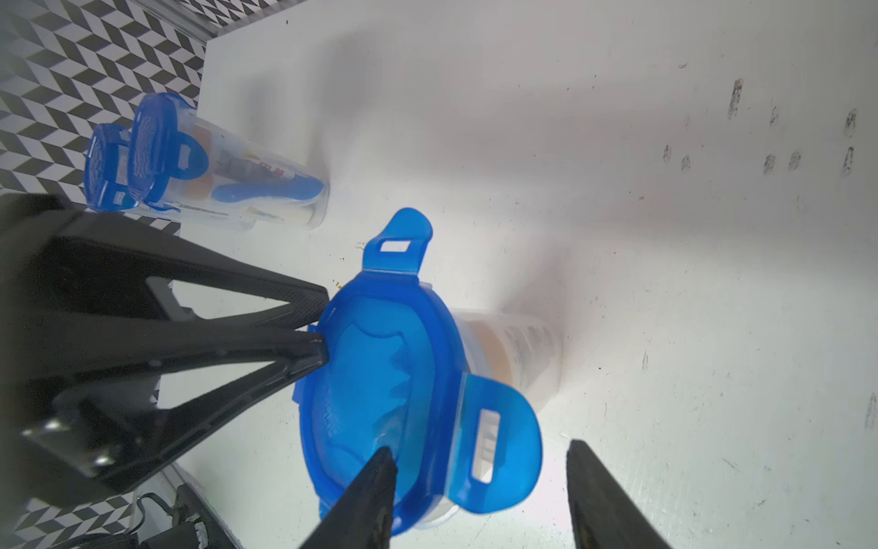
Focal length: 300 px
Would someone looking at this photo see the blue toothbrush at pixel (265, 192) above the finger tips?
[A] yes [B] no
[A] yes
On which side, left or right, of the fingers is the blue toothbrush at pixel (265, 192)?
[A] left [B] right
[A] left
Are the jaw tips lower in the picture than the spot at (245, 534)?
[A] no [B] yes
[A] no
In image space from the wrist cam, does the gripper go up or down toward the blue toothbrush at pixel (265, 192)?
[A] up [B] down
[A] up
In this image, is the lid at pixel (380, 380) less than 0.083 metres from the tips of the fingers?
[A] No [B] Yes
[B] Yes
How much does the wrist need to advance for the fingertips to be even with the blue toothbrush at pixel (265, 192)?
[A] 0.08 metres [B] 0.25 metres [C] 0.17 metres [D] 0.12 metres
[B] 0.25 metres
